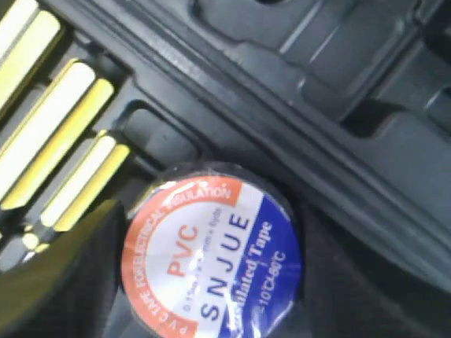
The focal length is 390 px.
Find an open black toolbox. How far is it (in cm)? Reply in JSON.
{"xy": [325, 63], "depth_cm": 15.3}
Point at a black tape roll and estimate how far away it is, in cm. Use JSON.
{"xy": [206, 255], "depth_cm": 10.5}
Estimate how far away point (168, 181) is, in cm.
10.6
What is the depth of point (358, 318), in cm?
7.6
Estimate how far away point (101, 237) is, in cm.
9.6
